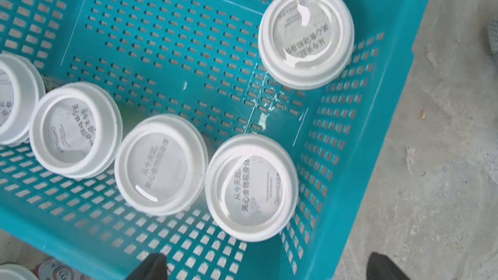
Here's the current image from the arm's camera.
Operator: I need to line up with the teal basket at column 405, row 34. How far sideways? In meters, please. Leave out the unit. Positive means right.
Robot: 0.084
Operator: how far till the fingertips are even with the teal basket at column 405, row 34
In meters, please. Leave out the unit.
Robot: 0.106
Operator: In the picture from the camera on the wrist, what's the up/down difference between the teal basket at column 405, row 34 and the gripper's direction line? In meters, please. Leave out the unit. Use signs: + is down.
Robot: -0.054
